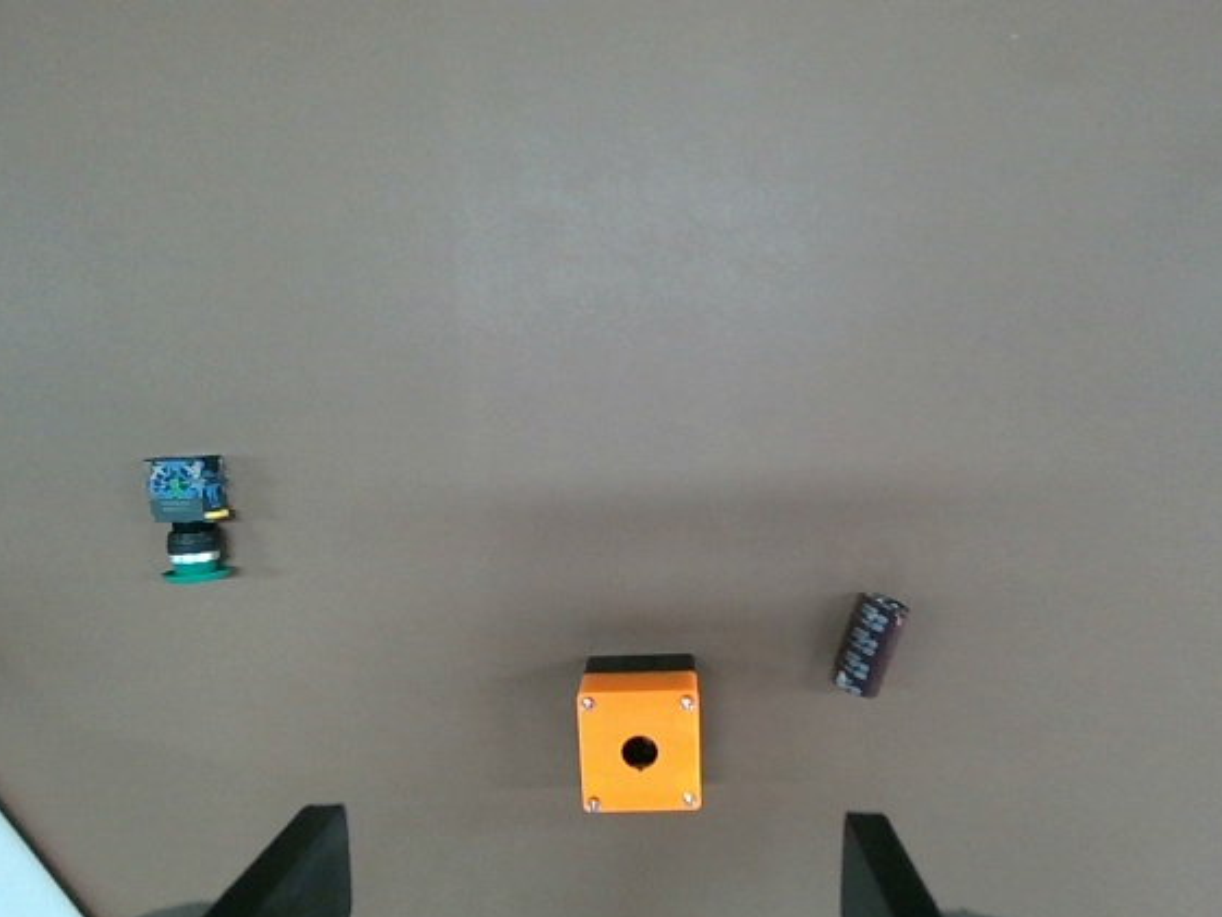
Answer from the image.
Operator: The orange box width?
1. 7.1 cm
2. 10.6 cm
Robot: 1.
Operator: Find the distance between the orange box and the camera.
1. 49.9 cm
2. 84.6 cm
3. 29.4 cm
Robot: 1.
